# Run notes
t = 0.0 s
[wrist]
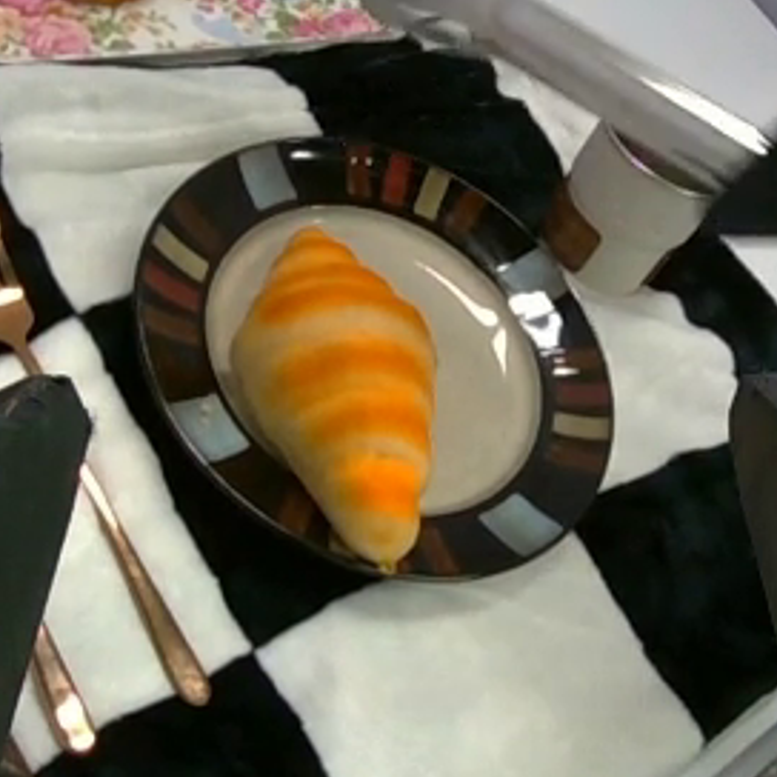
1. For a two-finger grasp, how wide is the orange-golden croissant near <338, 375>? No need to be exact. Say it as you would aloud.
One hundred five millimetres
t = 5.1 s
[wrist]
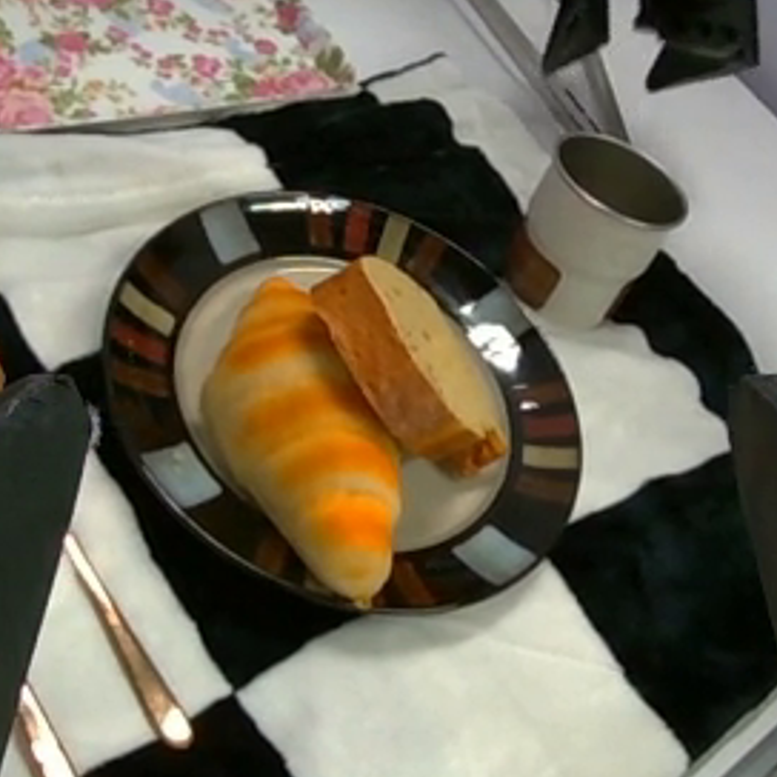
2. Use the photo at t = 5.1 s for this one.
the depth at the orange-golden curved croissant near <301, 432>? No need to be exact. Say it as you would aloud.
Four hundred twenty-six millimetres
